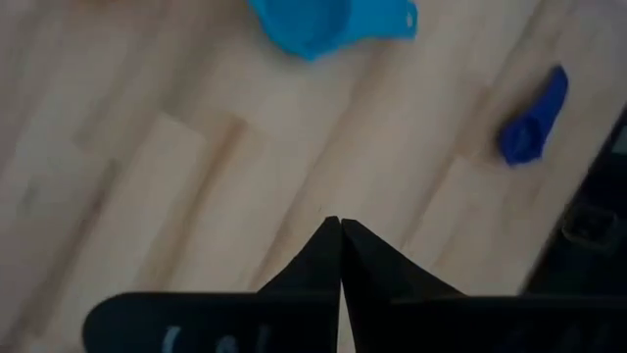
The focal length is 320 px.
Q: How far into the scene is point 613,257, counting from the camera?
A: Approximately 36.7cm.
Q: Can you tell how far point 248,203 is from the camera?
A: Approximately 28.3cm.
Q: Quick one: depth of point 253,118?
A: Approximately 27.0cm.
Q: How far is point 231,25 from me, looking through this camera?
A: Approximately 25.1cm.
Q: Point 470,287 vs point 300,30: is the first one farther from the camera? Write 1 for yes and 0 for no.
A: 1
